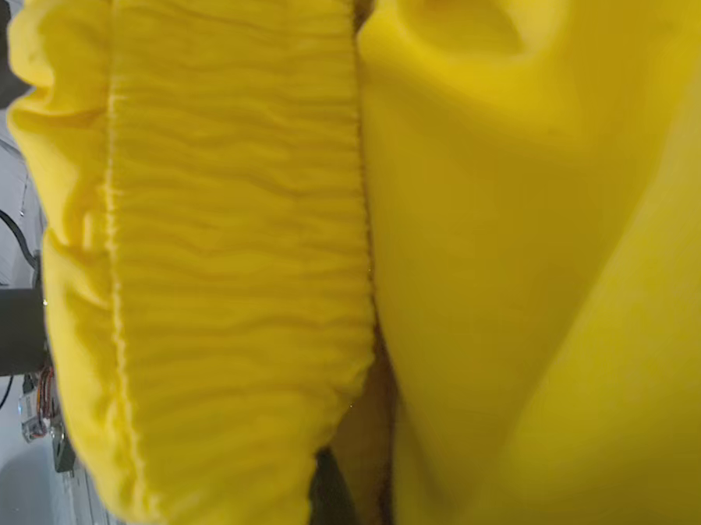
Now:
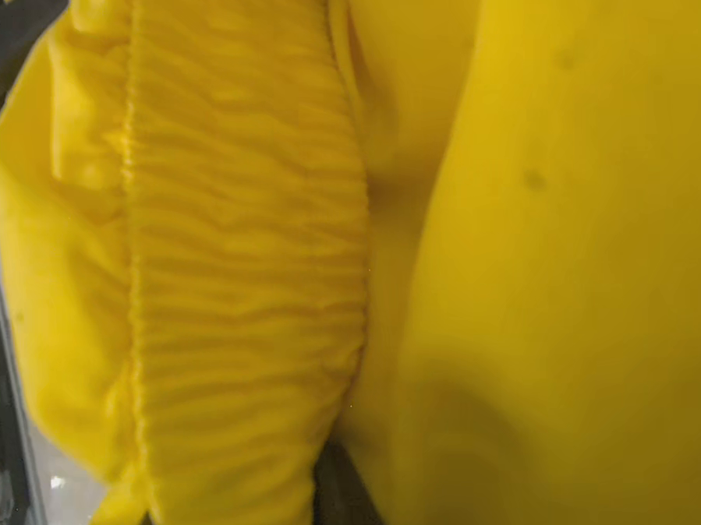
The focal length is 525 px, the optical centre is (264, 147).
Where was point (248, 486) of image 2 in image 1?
moved
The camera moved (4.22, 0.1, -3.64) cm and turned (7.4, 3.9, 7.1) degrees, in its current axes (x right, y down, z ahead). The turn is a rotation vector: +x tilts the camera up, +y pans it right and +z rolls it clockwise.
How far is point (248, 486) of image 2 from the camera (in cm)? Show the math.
Match in image 1: it moved, so can't triangulate
Depth by eye: about 7.2 cm
